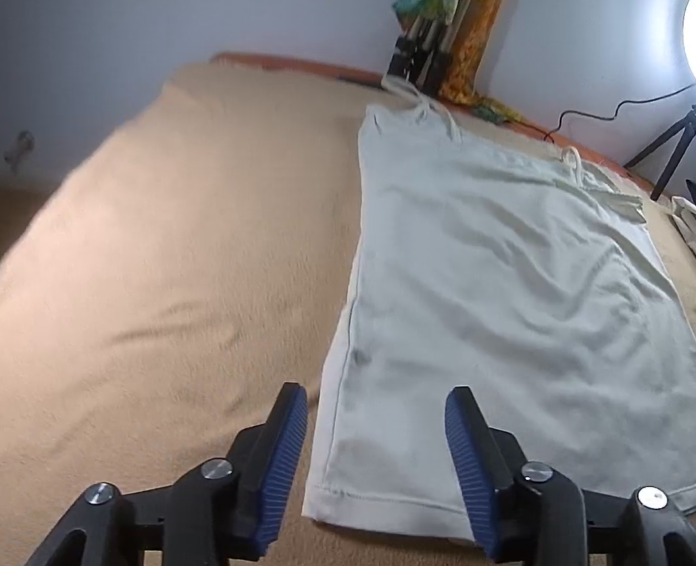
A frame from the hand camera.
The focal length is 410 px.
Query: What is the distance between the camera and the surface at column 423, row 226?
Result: about 29.4 cm
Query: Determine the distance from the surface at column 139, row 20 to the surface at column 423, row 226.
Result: about 56.5 cm
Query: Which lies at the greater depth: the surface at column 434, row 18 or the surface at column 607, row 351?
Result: the surface at column 434, row 18
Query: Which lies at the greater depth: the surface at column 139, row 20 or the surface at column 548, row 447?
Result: the surface at column 139, row 20
